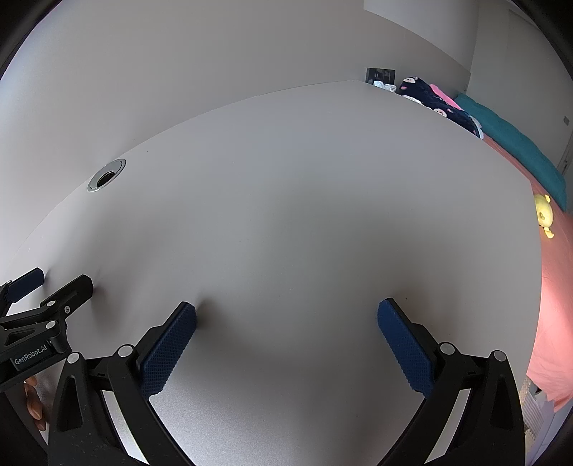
**What distance separates the spot at (x=331, y=57) from the camera?
A) 57.7 centimeters
B) 97.8 centimeters
C) 34.0 centimeters**
C

**Report the depth value at the spot at (x=358, y=372).
A) 3.5 centimeters
B) 9.1 centimeters
C) 5.7 centimeters
D) 14.8 centimeters**
B

**What is the depth value of the spot at (x=385, y=265)?
A) 12.7 centimeters
B) 20.1 centimeters**
A

**Depth estimate for the spot at (x=318, y=54), please.
A) 21.6 centimeters
B) 69.6 centimeters
C) 31.9 centimeters
D) 47.1 centimeters**
C

**i need the depth for the spot at (x=140, y=86)
A) 32.6 centimeters
B) 18.5 centimeters**
B

**what is distance of the spot at (x=181, y=116) to the camera
A) 82.6 centimeters
B) 26.0 centimeters
C) 56.2 centimeters
D) 38.2 centimeters**
B

**Tell me the distance between the camera and the spot at (x=405, y=163).
A) 19.5 centimeters
B) 31.6 centimeters
C) 12.0 centimeters**
A

**Checking: how far is the spot at (x=405, y=163) from the spot at (x=385, y=265)?
A) 13.3 centimeters
B) 18.7 centimeters**
A

